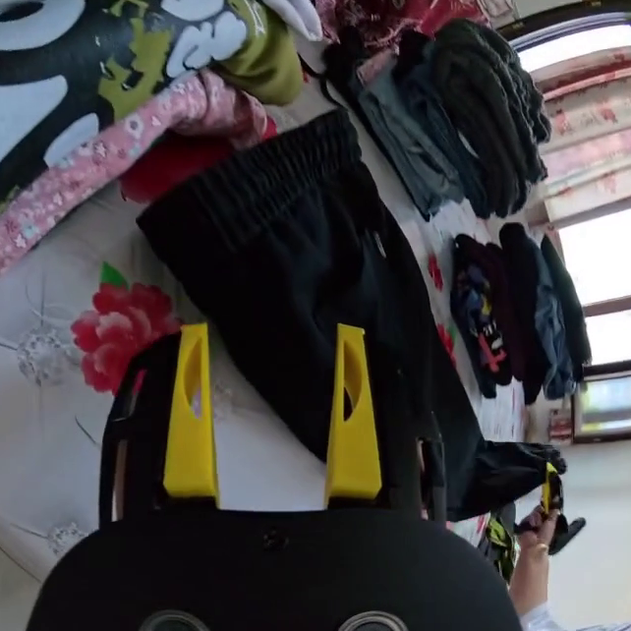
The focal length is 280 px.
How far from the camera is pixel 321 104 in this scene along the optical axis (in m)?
0.40

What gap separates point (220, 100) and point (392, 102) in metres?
0.40

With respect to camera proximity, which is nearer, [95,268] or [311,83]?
[95,268]

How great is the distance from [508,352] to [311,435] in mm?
646

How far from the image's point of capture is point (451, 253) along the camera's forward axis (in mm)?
738

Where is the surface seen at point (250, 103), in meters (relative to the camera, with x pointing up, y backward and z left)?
(0.199, -0.210, 0.055)

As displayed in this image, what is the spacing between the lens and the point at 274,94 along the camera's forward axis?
222mm

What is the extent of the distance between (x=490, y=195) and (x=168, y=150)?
589 mm

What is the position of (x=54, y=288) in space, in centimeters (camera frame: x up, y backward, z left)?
(2.0, -12.8, 17.0)

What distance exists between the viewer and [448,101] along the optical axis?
0.37m

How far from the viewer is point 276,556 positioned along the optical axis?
4.1cm

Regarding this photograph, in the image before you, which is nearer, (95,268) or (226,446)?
(95,268)

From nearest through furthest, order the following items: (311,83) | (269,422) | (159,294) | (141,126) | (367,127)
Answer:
(141,126)
(159,294)
(269,422)
(311,83)
(367,127)

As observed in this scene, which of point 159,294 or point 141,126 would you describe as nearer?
point 141,126

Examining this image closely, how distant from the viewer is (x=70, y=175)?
4.28 inches

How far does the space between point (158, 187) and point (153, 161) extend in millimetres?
28

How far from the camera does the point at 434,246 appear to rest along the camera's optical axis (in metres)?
0.64

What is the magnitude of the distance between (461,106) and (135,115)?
49.2cm

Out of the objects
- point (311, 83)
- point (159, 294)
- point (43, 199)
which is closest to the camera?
point (43, 199)

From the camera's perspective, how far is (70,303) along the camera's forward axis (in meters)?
0.14

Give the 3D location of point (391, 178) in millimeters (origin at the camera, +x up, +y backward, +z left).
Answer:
(284, -531, -165)

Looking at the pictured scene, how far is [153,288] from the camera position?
7.17 inches

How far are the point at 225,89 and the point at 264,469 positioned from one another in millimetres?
329
